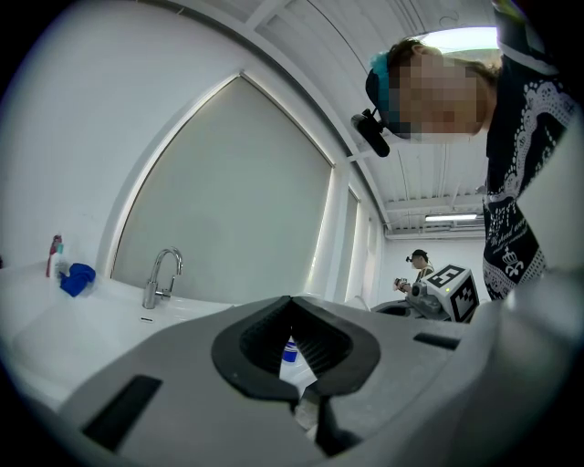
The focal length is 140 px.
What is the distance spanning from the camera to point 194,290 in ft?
2.201

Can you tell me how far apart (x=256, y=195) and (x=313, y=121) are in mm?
1158

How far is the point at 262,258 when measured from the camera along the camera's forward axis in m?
1.029

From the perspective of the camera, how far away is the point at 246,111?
0.920m

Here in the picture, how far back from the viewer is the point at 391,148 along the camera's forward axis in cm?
146.0

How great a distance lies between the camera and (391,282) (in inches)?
127.63

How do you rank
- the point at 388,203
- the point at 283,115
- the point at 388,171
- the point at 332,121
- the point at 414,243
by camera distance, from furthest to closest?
the point at 414,243, the point at 388,203, the point at 388,171, the point at 332,121, the point at 283,115

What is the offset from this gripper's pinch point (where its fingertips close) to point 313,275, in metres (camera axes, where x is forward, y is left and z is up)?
(1.368, -0.252, -0.457)

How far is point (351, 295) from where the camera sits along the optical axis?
7.321 feet

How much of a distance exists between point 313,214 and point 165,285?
1412 millimetres

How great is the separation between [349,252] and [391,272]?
2.317m

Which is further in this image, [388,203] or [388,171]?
[388,203]

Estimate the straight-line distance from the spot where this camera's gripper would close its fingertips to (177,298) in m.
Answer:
0.657

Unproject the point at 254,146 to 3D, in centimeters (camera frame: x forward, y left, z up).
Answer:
(98.2, 28.6, 66.9)

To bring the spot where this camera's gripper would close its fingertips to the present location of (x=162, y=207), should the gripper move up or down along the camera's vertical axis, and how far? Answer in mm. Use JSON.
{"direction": "up", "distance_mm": 173}

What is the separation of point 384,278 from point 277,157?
411.8cm

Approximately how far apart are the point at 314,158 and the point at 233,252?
56.18 inches

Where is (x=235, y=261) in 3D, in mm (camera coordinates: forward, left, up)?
(874, 362, -209)

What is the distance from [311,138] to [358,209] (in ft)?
5.692

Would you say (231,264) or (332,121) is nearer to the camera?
(231,264)

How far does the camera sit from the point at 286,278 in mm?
1209

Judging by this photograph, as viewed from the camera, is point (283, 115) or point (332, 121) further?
point (332, 121)

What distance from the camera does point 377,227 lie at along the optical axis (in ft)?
10.051

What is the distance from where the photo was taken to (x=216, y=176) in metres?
0.787

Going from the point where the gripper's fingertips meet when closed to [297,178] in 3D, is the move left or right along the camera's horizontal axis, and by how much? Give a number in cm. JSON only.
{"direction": "right", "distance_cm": 6.2}

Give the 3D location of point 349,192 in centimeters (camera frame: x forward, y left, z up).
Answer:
(230.5, -105.2, 66.6)

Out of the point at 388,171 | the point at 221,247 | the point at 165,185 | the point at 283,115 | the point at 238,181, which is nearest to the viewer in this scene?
the point at 165,185
